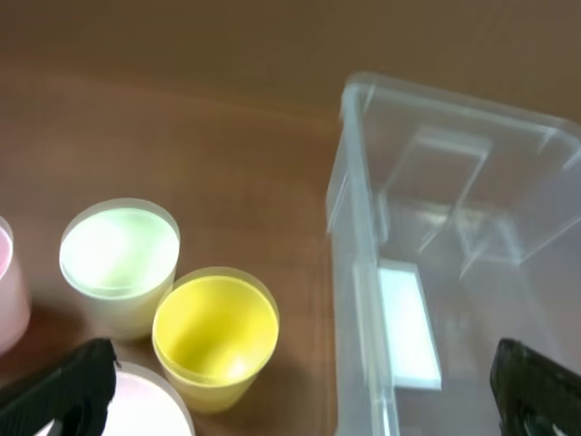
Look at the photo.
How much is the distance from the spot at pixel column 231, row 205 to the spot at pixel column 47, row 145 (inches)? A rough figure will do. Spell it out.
Eight inches
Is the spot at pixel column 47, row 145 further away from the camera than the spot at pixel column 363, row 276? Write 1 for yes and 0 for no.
1
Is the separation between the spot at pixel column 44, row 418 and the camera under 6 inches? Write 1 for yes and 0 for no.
1
